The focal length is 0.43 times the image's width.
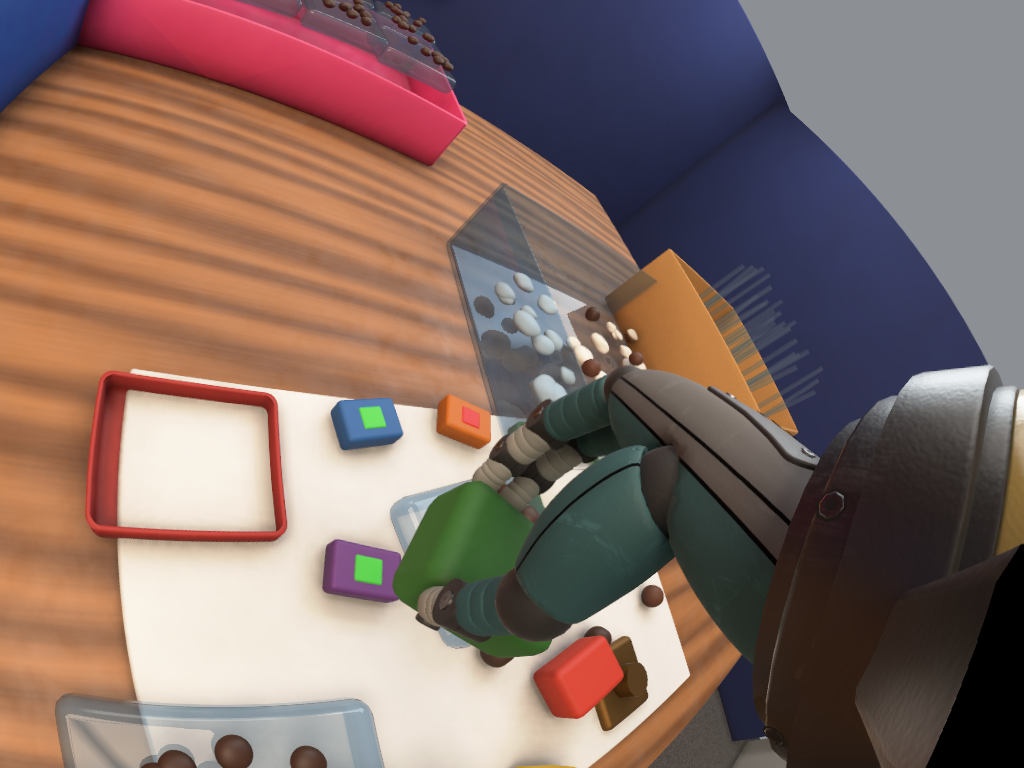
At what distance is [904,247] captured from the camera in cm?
136.3

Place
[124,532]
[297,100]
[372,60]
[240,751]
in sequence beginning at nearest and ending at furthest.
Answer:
1. [240,751]
2. [124,532]
3. [297,100]
4. [372,60]

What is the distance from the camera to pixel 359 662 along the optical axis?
9.95 inches

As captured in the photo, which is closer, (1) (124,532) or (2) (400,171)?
(1) (124,532)

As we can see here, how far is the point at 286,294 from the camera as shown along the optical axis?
38.1 cm

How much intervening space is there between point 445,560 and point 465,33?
1815mm

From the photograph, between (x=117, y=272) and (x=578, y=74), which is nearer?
(x=117, y=272)

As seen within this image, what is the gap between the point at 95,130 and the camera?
26.7 cm

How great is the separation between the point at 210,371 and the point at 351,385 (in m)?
0.13

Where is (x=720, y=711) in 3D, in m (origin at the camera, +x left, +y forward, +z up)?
(-1.061, 1.620, -1.666)

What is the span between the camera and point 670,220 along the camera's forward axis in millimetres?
2293

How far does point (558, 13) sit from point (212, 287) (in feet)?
5.66

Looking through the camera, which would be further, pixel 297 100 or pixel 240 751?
pixel 297 100

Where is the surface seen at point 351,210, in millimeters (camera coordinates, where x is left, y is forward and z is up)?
(207, 512, 224)

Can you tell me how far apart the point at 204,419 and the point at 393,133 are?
0.58m

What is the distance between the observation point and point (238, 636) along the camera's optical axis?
208mm

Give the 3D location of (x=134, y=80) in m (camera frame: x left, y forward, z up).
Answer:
(0.501, 0.325, 0.403)

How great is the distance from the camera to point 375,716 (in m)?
0.23

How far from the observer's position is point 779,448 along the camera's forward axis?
0.06 meters

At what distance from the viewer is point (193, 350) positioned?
0.29m

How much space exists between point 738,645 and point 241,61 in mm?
756

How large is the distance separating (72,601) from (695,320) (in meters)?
0.94

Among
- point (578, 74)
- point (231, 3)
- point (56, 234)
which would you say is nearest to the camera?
point (56, 234)
